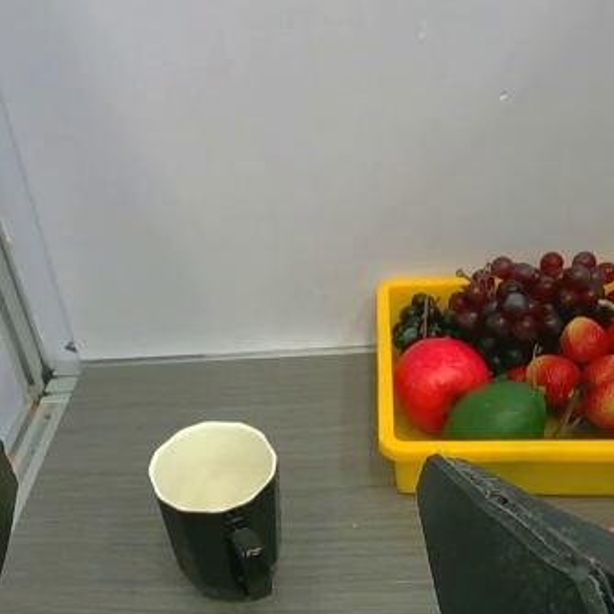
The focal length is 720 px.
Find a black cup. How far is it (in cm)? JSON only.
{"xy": [212, 475], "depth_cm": 51.0}
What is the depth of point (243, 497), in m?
0.51
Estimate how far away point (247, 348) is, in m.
0.77
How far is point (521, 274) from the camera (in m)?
0.62
